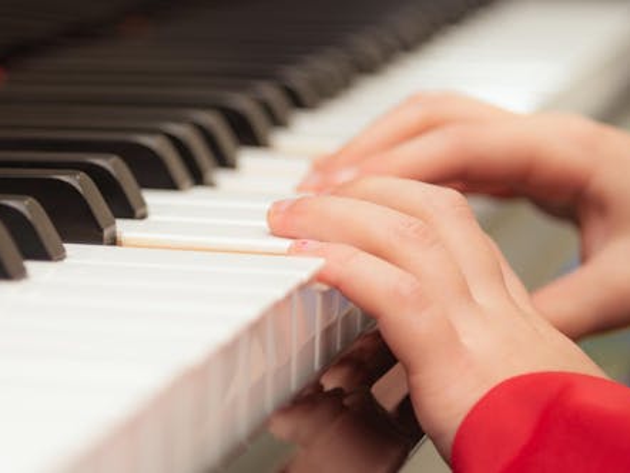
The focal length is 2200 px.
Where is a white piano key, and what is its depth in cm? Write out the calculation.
Pixel: (200, 237)
Edge pixels: (117, 231), (291, 242)
Size in pixels = √((291 - 117)² + (242 - 231)²) = 174 px
True size ≈ 4.1 cm
Depth = focal length · true size / size in pixels = 2200 · 4.1 / 174 = 51.8 cm
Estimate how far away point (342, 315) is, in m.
0.504
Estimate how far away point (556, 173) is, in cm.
61.6
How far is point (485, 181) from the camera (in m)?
0.610
